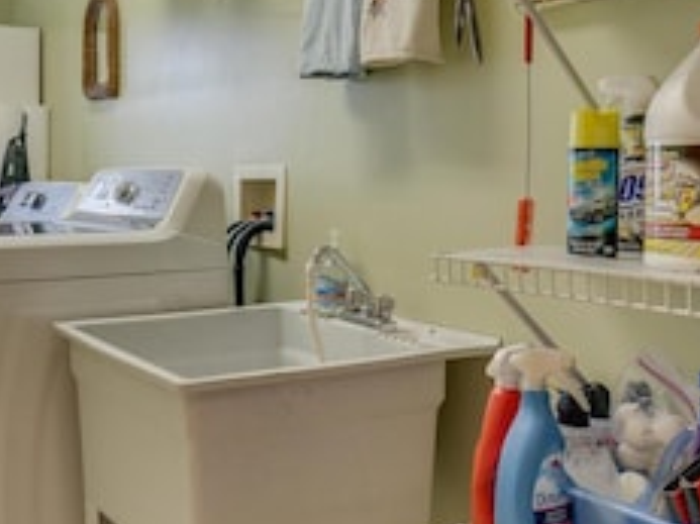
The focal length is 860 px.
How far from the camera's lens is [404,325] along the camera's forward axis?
1.77 meters

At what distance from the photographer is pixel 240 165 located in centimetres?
228

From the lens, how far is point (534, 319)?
1.54m

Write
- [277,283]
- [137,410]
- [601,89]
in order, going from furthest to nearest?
[277,283] > [137,410] > [601,89]

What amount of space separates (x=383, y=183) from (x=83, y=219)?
912 mm

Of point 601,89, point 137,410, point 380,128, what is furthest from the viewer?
point 380,128

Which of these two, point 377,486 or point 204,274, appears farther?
point 204,274

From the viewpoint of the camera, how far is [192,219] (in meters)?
1.98

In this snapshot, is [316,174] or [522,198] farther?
[316,174]

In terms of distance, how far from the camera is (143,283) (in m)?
1.88

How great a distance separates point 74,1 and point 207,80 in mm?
1296

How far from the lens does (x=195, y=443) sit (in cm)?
134

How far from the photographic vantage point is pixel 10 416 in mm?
1723

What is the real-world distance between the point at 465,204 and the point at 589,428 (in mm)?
513

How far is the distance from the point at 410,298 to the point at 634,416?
0.60m

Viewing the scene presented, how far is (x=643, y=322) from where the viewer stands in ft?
4.52

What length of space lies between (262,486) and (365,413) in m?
0.22

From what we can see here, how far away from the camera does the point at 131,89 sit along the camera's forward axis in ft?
9.40

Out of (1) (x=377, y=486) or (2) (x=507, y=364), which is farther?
(1) (x=377, y=486)

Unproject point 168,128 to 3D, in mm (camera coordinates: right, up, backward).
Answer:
(-581, 424, -2636)

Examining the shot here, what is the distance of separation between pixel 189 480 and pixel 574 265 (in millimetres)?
673

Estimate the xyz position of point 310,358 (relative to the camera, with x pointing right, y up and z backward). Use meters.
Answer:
(-0.09, -0.20, -1.84)

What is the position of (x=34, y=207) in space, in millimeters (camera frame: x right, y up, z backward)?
(-1042, 180, -2705)
